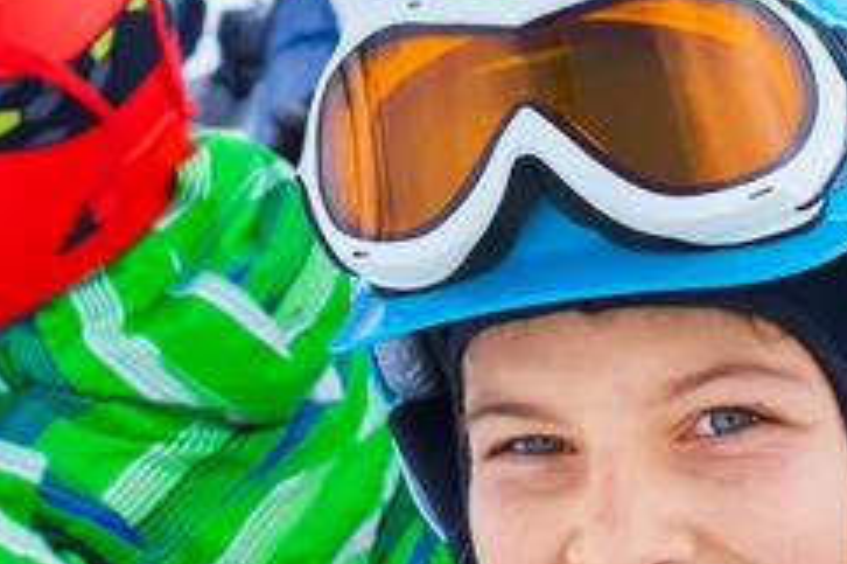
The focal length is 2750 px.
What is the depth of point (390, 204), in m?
1.003
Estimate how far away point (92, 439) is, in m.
1.232
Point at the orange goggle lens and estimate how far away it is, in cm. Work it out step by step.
Pixel: (586, 82)
Edges: (320, 138), (806, 68)
Size in pixels = sqrt((806 - 320)**2 + (138 - 68)**2) = 491 px
Real size ~ 17.6 cm
Depth = focal length * real size / size in pixels = 2750 * 17.6 / 491 = 98.6 cm
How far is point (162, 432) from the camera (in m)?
1.244
